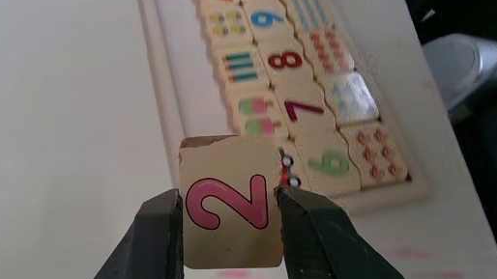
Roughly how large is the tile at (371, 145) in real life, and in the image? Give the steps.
Actual span ≈ 3.5 cm
Edge pixels: (363, 125), (387, 183)
Span in the image = √((387 - 363)² + (183 - 125)²) = 63 px
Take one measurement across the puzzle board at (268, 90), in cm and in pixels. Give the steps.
Actual span ≈ 13.3 cm
Edge pixels: (158, 110), (368, 72)
Span in the image = √((368 - 158)² + (110 - 72)²) = 213 px
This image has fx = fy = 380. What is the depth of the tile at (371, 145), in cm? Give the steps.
Distance = focal length · actual span / span in the image = 380 · 3.5 / 63 = 21.1 cm
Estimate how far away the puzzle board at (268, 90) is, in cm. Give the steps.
Distance = focal length · actual span / span in the image = 380 · 13.3 / 213 = 23.7 cm
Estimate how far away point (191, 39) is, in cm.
24.3
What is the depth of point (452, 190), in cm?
20.2
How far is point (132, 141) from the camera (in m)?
0.21
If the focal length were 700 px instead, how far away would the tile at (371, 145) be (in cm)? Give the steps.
Distance = focal length · actual span / span in the image = 700 · 3.5 / 63 = 38.9 cm
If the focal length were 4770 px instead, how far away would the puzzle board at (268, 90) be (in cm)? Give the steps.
Distance = focal length · actual span / span in the image = 4770 · 13.3 / 213 = 297.8 cm
